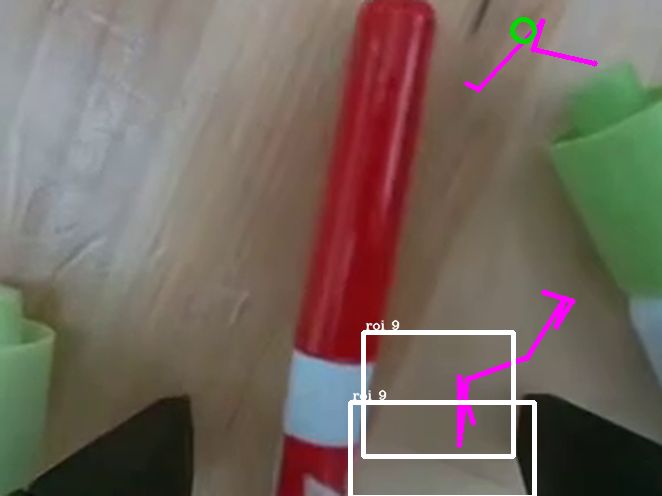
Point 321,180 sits 103 millimeters from the camera.
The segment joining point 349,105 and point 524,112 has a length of 27 millimeters.
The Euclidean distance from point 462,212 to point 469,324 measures 16 millimeters.
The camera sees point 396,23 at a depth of 92 millimeters.
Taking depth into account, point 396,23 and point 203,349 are 50 millimeters apart.
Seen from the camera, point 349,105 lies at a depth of 94 millimeters.
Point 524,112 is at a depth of 105 millimeters.
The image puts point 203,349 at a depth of 104 millimeters.
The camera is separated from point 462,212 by 106 millimeters.
